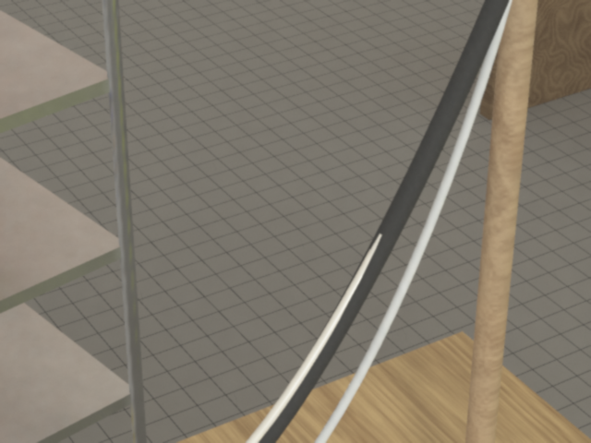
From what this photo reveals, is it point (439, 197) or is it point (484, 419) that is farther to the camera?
point (484, 419)

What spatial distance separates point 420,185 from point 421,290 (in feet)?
6.421

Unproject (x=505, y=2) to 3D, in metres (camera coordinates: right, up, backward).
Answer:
(0.102, 0.107, -0.735)

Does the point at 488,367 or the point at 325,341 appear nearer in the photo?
the point at 325,341

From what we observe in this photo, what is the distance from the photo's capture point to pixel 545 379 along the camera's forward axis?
8.133ft

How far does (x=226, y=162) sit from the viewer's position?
3.074 meters

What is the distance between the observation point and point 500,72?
768 millimetres

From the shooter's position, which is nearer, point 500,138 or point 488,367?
point 500,138

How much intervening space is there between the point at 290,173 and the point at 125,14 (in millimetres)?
860

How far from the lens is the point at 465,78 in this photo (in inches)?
29.16

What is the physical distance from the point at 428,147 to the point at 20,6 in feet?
10.166

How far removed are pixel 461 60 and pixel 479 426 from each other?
0.250m

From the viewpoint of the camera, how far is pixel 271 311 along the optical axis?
2638mm

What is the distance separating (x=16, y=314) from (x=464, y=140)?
1.227 meters

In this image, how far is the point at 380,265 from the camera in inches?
29.65

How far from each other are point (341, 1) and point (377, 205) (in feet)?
3.161

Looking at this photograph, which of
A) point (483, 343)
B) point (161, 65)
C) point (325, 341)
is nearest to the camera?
point (325, 341)

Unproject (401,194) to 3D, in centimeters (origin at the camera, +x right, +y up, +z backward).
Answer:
(5.2, 1.4, -75.0)

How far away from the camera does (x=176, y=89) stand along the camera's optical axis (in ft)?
10.971

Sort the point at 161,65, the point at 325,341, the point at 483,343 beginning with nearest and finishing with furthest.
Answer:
the point at 325,341 → the point at 483,343 → the point at 161,65

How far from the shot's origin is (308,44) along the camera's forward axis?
11.616 feet

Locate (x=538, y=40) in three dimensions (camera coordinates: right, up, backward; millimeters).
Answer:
(514, 383, -3191)

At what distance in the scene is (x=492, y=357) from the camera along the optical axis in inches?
33.91
